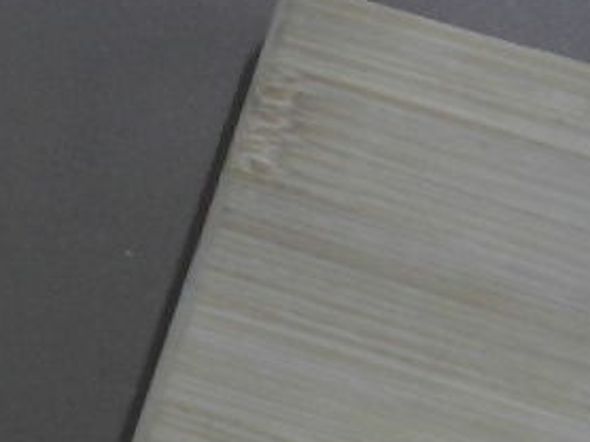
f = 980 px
How far does the camera sit from the point at (43, 141)? Use mm. Answer: 204 mm
Determine whether the point at (516, 364) is located at a distance greater than 90 mm from the camera. Answer: yep
How long would a straight line from the point at (516, 364) to the point at (429, 417) be? Use mm. Answer: 19 mm
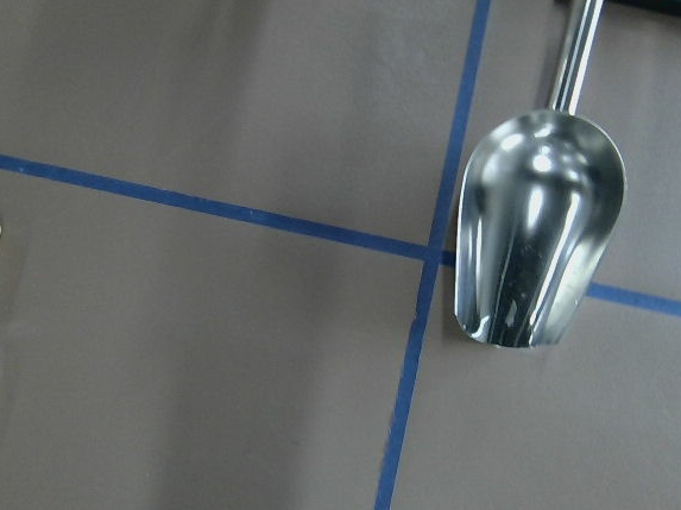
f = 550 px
How far does the camera sit from the point at (124, 17)? Use mm. Answer: 389 mm
Determine whether the point at (605, 308) is located at a distance greater than 200 mm from the camera. Answer: yep
How long would a straight line from the point at (448, 148) to the point at (597, 202) be? Use mm. Answer: 101 mm
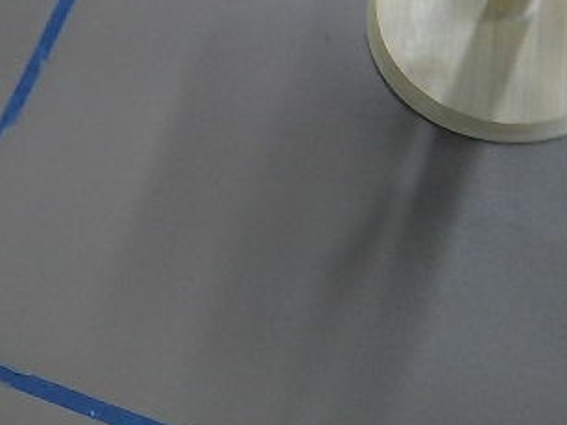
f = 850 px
How far does the camera sit from the point at (331, 113)? Use mm. Answer: 472 mm
Determine whether the point at (294, 322) is located at a distance greater than 200 mm from the camera. Answer: yep
How long would a straight line from the point at (120, 100) to the point at (23, 333) be? Use mm. Answer: 142 mm
